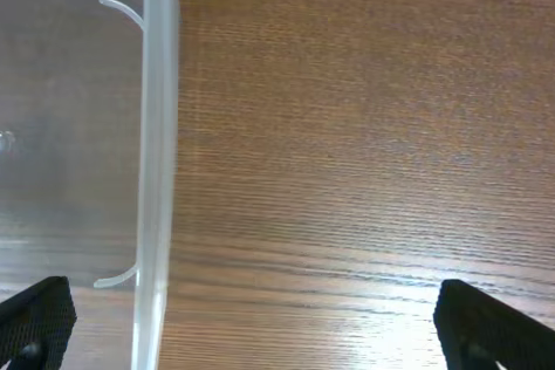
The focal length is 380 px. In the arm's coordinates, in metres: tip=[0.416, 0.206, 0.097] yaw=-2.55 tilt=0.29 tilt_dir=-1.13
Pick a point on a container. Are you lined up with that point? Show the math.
Container: pixel (27, 34)
Where the gripper would land: (241, 196)
Error right in the image ≈ -0.104 m
Error up in the image ≈ 0.082 m
Image right, in the arm's axes = (cos(yaw), sin(yaw)) = (cos(-2.55), sin(-2.55)) = (-0.830, -0.558)
Image up, in the arm's axes = (-sin(yaw), cos(yaw)) = (0.558, -0.830)
Move = error right × image right + error up × image up = -0.104 × (-0.830, -0.558) + 0.082 × (0.558, -0.830) = (0.132, -0.010) m
Goal = tip + move = (0.416, 0.206) + (0.132, -0.010) = (0.548, 0.196) m
Distance to move = √(0.132² + (-0.010)²) = 0.132 m
Lined up (within 0.02 m)? 0.132 ≥ 0.02, so no
